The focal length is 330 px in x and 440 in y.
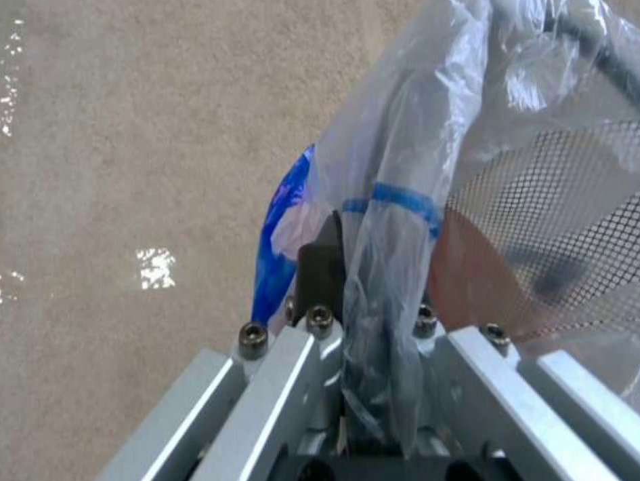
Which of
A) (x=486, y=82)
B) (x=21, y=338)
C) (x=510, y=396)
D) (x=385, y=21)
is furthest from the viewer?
(x=385, y=21)

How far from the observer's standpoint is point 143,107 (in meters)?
0.499

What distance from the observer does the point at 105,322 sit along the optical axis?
0.414m

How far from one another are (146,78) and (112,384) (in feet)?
1.121

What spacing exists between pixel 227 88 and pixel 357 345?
525mm

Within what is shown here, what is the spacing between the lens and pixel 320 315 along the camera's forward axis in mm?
99

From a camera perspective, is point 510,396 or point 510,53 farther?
point 510,53

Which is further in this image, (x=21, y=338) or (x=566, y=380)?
(x=21, y=338)

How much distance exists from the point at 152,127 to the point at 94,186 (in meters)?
0.102

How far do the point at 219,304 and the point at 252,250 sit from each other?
0.247ft

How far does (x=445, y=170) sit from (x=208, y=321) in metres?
0.412

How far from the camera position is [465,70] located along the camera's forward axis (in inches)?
3.82

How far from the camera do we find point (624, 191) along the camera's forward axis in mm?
156

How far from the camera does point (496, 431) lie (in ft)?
0.226

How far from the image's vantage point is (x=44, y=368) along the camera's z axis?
386 millimetres

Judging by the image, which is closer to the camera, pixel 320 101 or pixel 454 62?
pixel 454 62

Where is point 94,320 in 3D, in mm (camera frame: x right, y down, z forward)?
(-283, 75, 411)

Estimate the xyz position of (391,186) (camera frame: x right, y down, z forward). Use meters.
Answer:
(0.021, -0.012, 0.095)

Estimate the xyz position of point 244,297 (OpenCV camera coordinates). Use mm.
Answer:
(-106, 60, 469)

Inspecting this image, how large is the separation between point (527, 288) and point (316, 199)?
14.6cm

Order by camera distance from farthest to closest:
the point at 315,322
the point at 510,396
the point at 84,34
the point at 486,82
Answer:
1. the point at 84,34
2. the point at 486,82
3. the point at 315,322
4. the point at 510,396

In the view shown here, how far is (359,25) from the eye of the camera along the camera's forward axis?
2.193 ft

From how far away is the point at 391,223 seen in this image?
0.312ft
